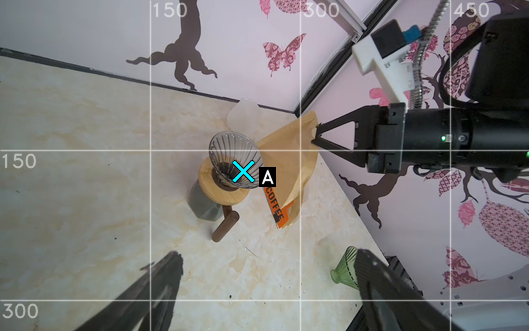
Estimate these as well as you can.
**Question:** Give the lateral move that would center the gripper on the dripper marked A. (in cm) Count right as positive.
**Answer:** -4.3

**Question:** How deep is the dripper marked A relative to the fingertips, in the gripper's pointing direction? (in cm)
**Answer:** 24.4

